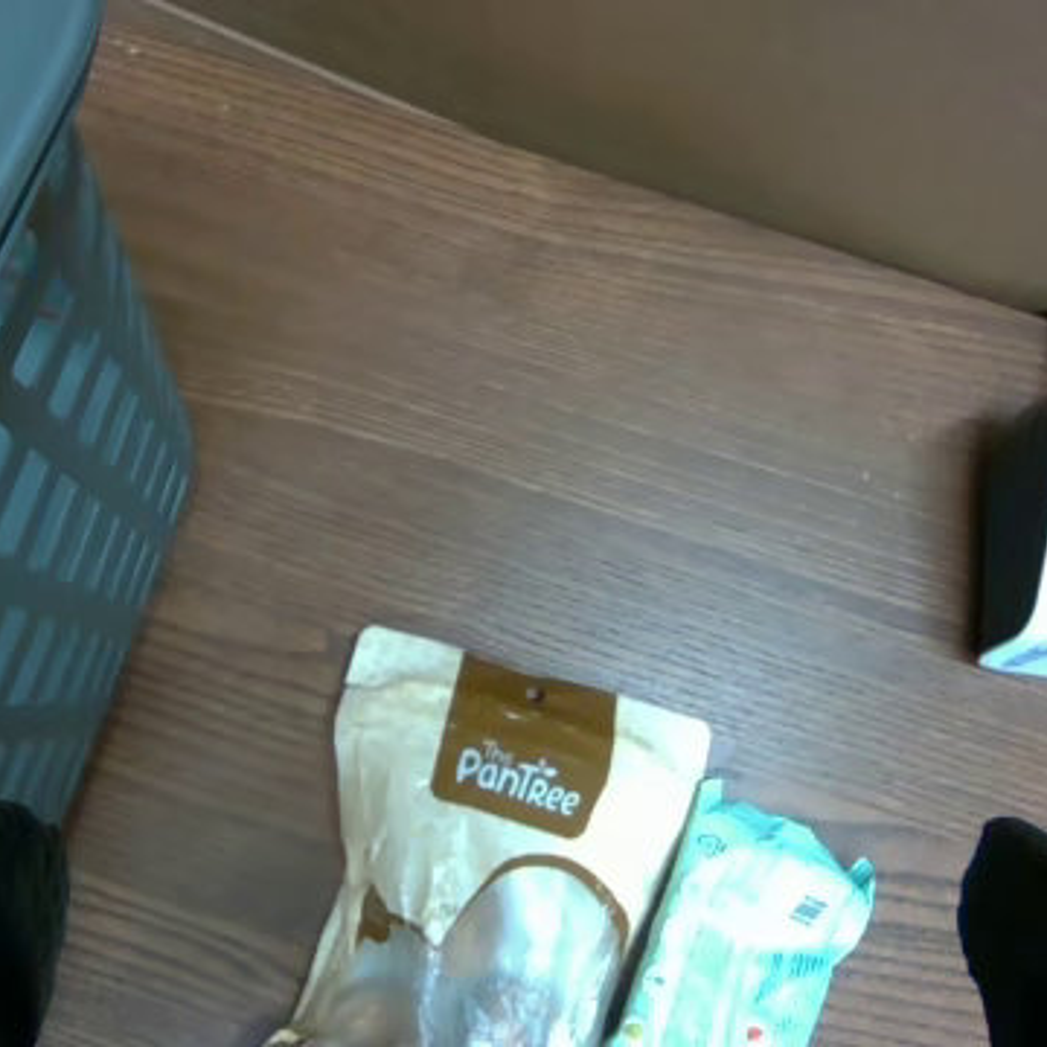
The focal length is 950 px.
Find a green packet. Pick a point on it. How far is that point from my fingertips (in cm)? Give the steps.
Where the fingertips would meet: pixel (497, 860), depth ≈ 9.5 cm
Green packet: pixel (766, 911), depth ≈ 37.4 cm
Ahead = object depth - fingertip depth = 37.4 - 9.5 = 27.9 cm
Right of the fingertips ≈ 10.4 cm
Down from the fingertips ≈ 11.9 cm
Distance = √(ahead² + right² + down²) = √(27.9² + 10.4² + 11.9²) = 32.1 cm
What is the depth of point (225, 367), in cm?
43.4
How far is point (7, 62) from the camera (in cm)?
16.2
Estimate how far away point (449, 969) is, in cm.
35.1
